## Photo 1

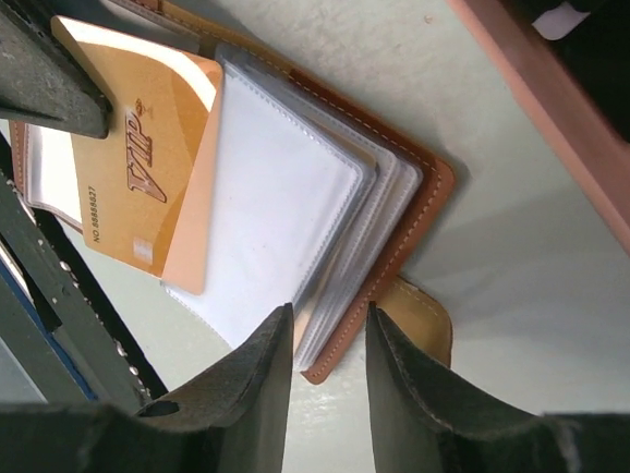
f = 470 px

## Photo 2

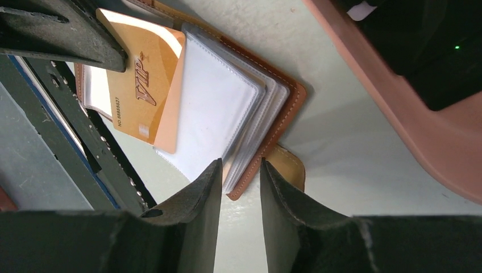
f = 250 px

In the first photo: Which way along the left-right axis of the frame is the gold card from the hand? Left.
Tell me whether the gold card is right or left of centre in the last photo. Left.
